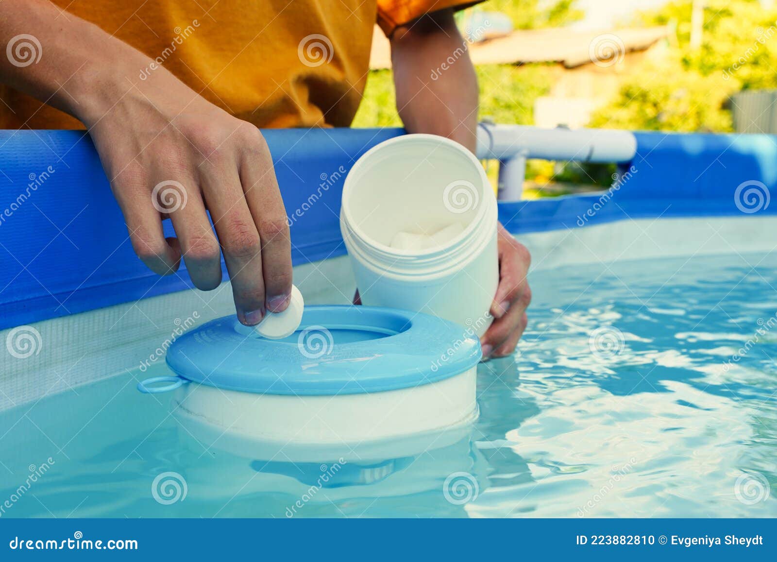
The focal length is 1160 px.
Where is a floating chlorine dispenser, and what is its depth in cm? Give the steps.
Position in the image: (326, 376)
Endpoints: (138, 385), (476, 369)
Apparent size = √((476 − 138)² + (385 − 369)²) = 338 px
Real size ≈ 18.0 cm
Depth = focal length × real size / apparent size = 1160 × 18.0 / 338 = 61.8 cm
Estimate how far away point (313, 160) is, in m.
0.84
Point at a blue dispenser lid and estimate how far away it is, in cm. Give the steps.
Position in the image: (327, 352)
Endpoints: (166, 359), (479, 348)
Apparent size = √((479 − 166)² + (359 − 348)²) = 313 px
Real size ≈ 16.9 cm
Depth = focal length × real size / apparent size = 1160 × 16.9 / 313 = 62.6 cm
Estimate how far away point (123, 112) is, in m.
0.57
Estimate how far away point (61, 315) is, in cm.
64.4
